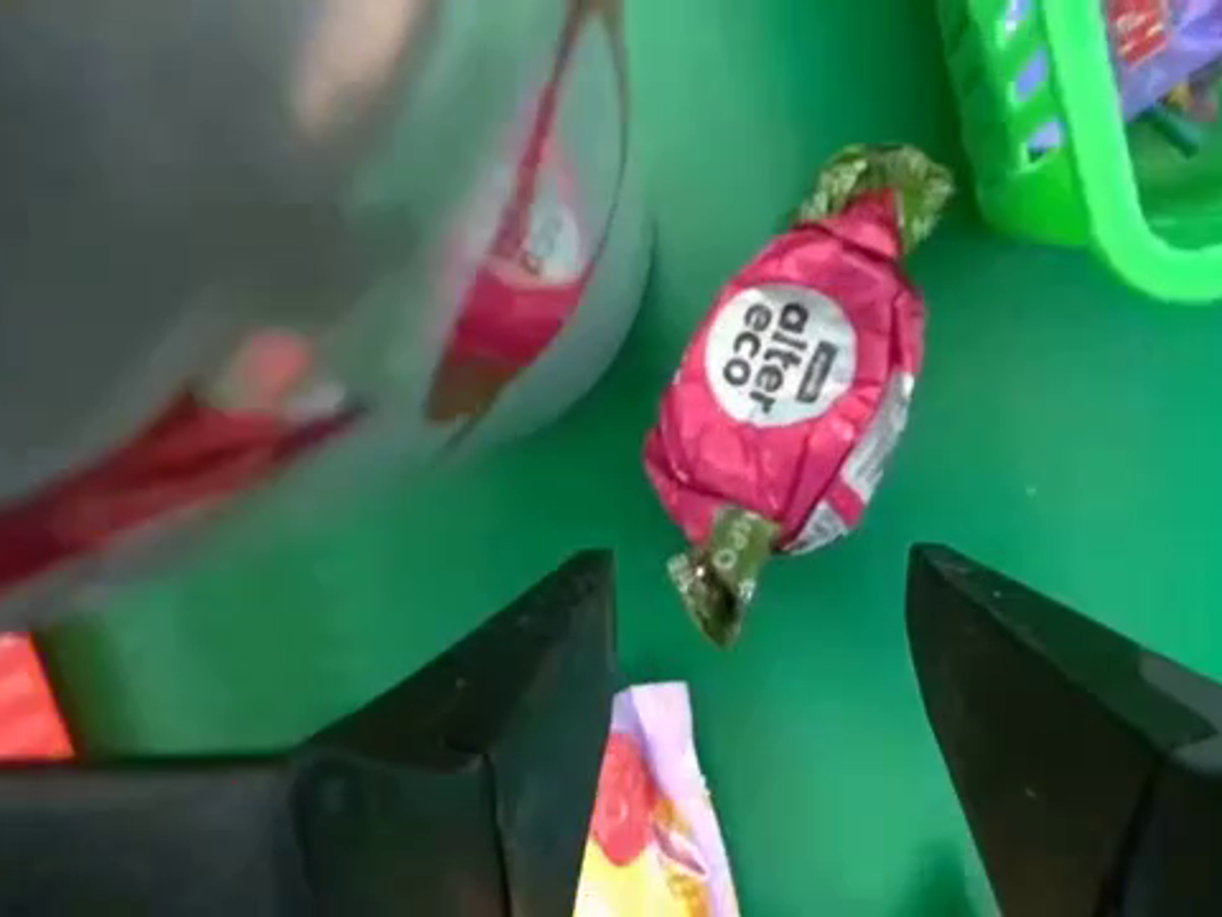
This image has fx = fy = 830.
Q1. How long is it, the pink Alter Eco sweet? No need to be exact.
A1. The maximum extent of the pink Alter Eco sweet is roughly 7 cm.

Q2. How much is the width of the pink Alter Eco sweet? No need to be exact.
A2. Edge to edge, the pink Alter Eco sweet spans 3 cm.

